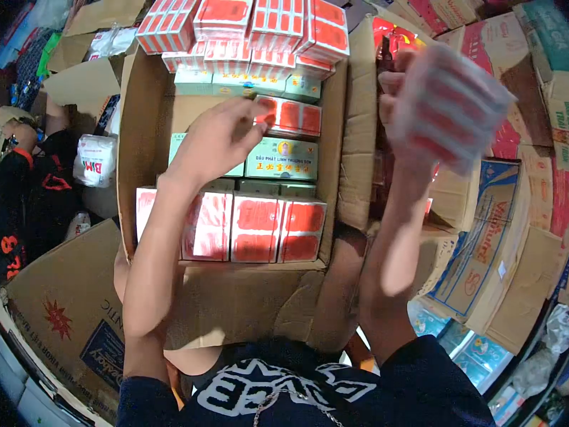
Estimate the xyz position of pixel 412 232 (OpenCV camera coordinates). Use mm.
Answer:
(172, 26, 258)

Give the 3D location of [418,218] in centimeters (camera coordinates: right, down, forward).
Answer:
(18.0, 0.6, 25.6)

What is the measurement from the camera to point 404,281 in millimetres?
265

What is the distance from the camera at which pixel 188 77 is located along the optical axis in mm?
316

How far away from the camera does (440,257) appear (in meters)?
0.377

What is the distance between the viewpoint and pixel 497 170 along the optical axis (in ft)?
1.451

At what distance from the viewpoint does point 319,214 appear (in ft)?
1.251

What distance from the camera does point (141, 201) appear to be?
0.944ft

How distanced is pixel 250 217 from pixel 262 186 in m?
0.072

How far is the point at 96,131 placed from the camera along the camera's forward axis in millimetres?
632

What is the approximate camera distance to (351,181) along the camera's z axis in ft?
1.071

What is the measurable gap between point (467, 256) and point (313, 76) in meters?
0.605

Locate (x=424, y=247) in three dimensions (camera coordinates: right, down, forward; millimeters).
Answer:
(258, 63, 341)

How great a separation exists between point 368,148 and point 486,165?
576mm

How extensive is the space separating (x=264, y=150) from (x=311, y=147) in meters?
0.091

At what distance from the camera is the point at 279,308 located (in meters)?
0.377

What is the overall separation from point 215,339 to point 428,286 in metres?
0.459

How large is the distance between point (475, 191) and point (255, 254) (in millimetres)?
531
